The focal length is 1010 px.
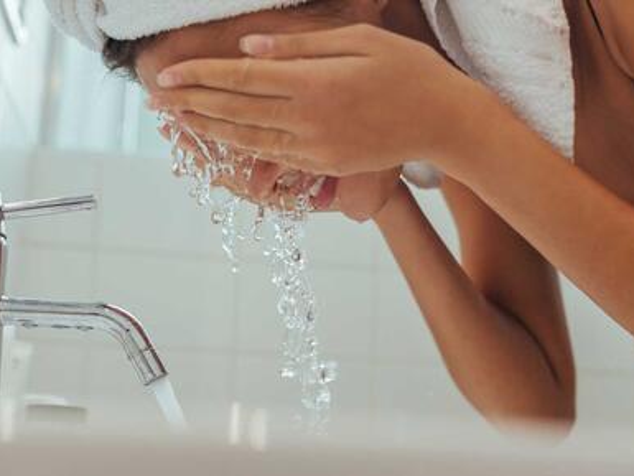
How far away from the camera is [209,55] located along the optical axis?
621mm

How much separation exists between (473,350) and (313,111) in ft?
1.29

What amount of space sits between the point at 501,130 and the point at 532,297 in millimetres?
404

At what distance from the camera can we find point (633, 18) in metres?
0.63

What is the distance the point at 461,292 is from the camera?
0.88 meters

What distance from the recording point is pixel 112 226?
60.9 inches

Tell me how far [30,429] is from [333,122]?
346 mm

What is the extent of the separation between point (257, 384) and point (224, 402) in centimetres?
6

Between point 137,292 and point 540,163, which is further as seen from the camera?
point 137,292

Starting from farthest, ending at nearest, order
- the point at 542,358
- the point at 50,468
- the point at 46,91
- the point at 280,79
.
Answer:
1. the point at 46,91
2. the point at 542,358
3. the point at 280,79
4. the point at 50,468

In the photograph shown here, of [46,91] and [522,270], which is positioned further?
[46,91]

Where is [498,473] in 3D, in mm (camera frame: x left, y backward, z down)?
(-46, -254, 59)

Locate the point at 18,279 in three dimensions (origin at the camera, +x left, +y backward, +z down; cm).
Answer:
(45, -152, 6)

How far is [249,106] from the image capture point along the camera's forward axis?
56 centimetres

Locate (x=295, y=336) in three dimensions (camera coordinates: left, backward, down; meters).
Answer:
(0.03, -1.53, 0.15)

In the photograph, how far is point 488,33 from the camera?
0.69 metres

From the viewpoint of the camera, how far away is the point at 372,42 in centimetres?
55

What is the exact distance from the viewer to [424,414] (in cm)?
156

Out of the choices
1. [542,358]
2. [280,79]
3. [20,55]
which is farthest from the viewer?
[20,55]

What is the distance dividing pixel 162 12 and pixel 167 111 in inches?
2.5

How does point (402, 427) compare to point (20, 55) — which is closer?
point (402, 427)

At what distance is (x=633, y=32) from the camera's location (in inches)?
24.9

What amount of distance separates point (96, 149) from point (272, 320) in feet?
1.34
